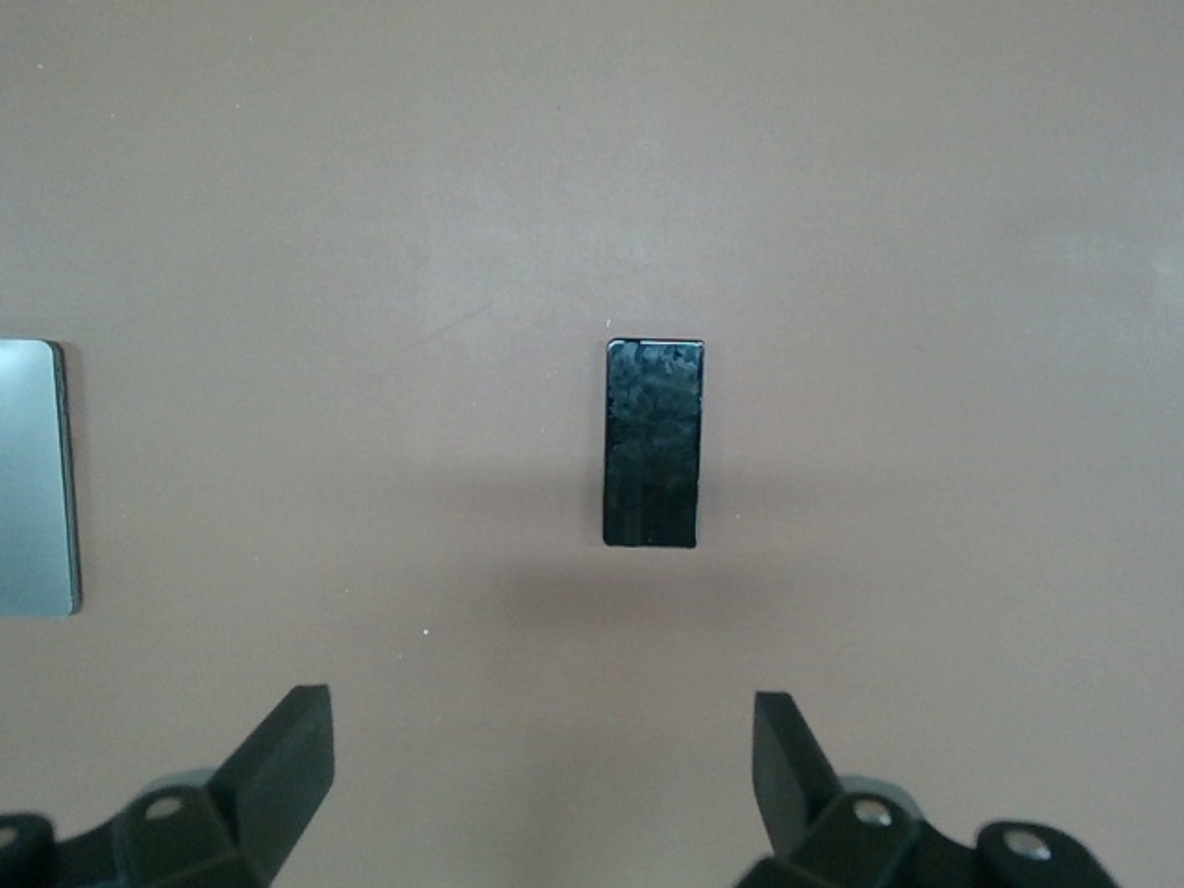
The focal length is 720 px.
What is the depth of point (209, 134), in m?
0.508
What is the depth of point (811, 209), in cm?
52.0
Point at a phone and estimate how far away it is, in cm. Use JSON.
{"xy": [655, 374], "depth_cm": 53.1}
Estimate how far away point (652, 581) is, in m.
0.556
